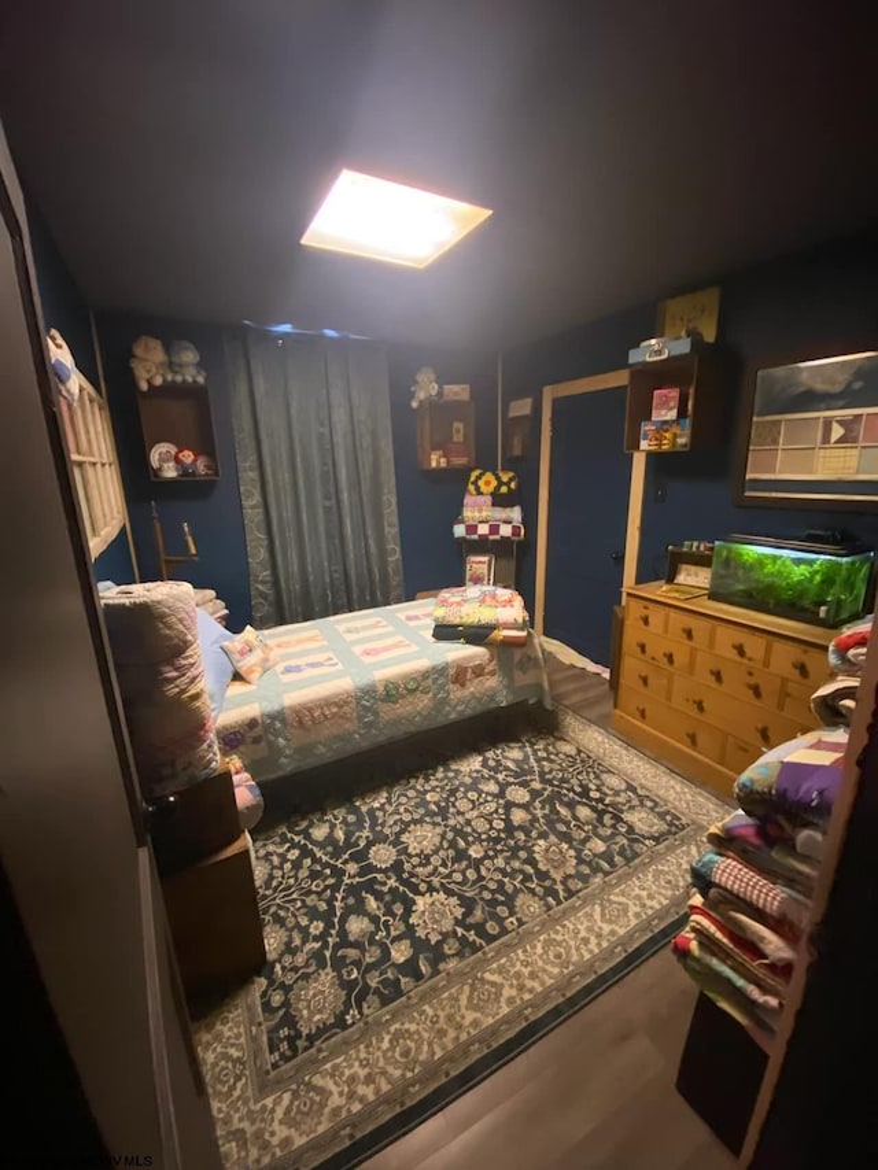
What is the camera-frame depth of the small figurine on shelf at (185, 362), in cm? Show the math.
Edge pixels: (187, 340), (187, 383)
True span parallel to the image plane ≈ 26.9 cm
Apparent span = 383 − 340 = 43 px
Focal length ≈ 490 px
Depth = focal length × true span ÷ apparent span = 490 × 26.9 ÷ 43 = 306.5 cm
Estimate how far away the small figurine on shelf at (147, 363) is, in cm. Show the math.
Edge pixels: (145, 335), (145, 391)
True span parallel to the image plane ≈ 34.4 cm
Apparent span = 391 − 335 = 56 px
Depth = focal length × true span ÷ apparent span = 490 × 34.4 ÷ 56 = 301.0 cm
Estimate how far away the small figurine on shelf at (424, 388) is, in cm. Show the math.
Edge pixels: (423, 367), (421, 406)
True span parallel to the image plane ≈ 31.1 cm
Apparent span = √((423 − 421)² + (406 − 367)²) = 39 px
Depth = focal length × true span ÷ apparent span = 490 × 31.1 ÷ 39 = 390.7 cm
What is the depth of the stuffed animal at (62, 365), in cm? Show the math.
Edge pixels: (52, 328), (74, 403)
True span parallel to the image plane ≈ 25.6 cm
Apparent span = √((74 − 52)² + (403 − 328)²) = 78 px
Depth = focal length × true span ÷ apparent span = 490 × 25.6 ÷ 78 = 160.8 cm
